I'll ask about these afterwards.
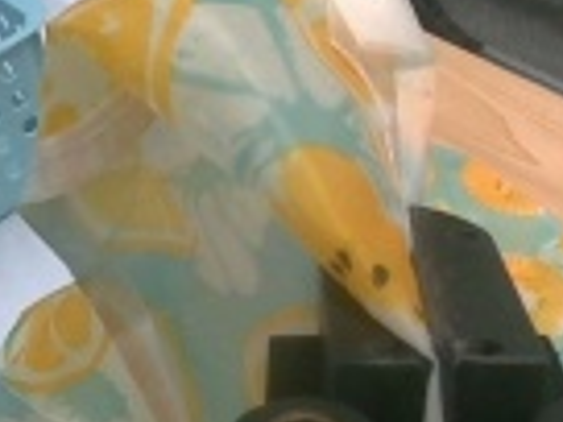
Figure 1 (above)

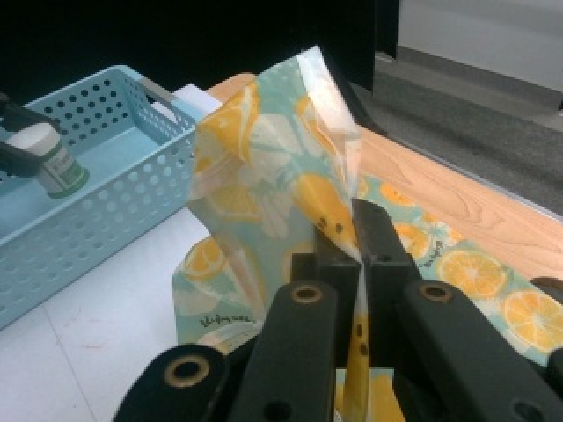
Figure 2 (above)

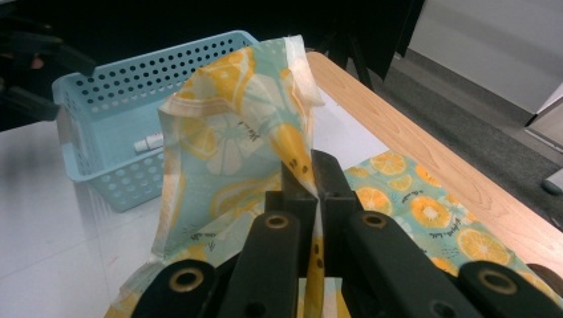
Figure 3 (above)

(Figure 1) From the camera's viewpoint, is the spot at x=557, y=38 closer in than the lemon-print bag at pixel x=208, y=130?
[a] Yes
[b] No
[b] No
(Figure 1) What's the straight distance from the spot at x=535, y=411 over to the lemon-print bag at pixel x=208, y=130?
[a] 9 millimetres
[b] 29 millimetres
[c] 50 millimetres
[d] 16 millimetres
[c] 50 millimetres
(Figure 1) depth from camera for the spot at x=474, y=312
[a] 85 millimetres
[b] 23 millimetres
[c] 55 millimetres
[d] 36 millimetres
[a] 85 millimetres
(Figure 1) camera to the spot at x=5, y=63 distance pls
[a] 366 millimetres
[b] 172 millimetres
[a] 366 millimetres
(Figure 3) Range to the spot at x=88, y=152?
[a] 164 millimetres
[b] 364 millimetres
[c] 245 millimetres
[b] 364 millimetres
